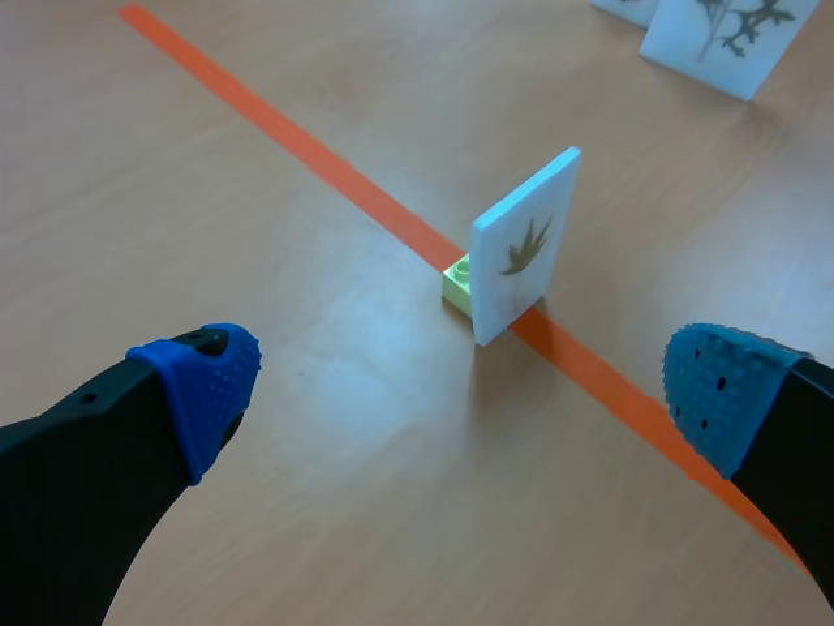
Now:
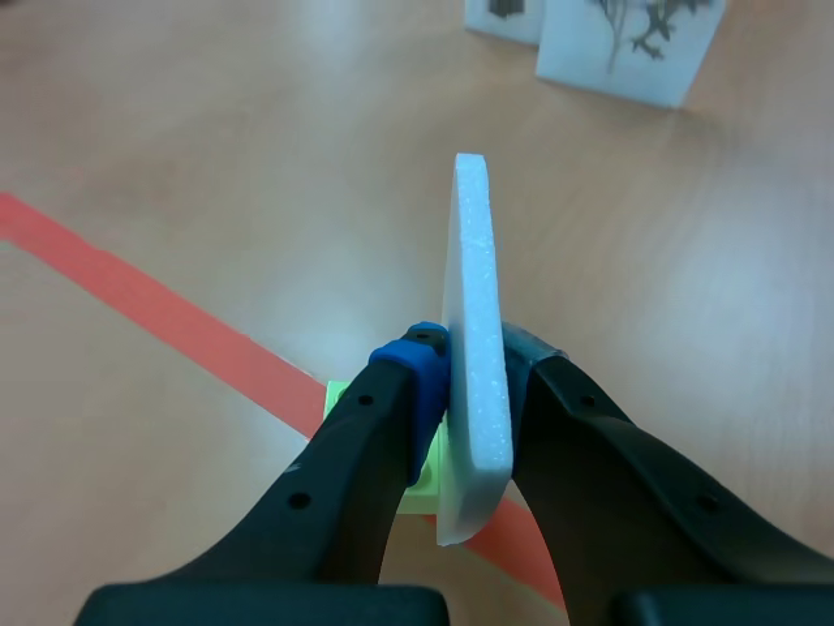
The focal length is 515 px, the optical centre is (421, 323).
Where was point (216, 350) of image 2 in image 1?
[381, 208]
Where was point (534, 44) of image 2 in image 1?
[644, 27]
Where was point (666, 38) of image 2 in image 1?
[751, 41]
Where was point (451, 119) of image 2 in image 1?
[566, 77]
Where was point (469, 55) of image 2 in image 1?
[588, 27]
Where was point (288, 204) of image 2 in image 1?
[436, 119]
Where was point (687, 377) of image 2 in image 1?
[701, 285]
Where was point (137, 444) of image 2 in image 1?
[327, 255]
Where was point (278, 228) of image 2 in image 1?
[427, 135]
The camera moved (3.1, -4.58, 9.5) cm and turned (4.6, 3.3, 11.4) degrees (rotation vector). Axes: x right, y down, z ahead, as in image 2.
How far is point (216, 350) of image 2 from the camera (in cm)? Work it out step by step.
In image 1: (381, 208)
Lens distortion: small
Corrected for the turn = (381, 208) rotated by (-4.6, -3.3, -11.4) degrees = (334, 263)
Parallax in x = 334 - 216 = 118 px
Pixels from centre = 334 - 421 = -87 px
Depth = (focal length * move right - pixels from centre * move ahead) / parallax = (515 * 3.1 - (-87) * 9.5) / 118 = (1596.5 - (-826.5)) / 118 = 2423 / 118 = 20.5 cm
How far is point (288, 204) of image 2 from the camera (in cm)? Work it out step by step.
In image 1: (436, 119)
Lens distortion: small
Corrected for the turn = (436, 119) rotated by (-4.6, -3.3, -11.4) degrees = (371, 169)
Parallax in x = 371 - 288 = 83 px
Pixels from centre = 371 - 421 = -50 px
Depth = (focal length * move right - pixels from centre * move ahead) / parallax = (515 * 3.1 - (-50) * 9.5) / 83 = (1596.5 - (-475)) / 83 = 2071.5 / 83 = 25.0 cm
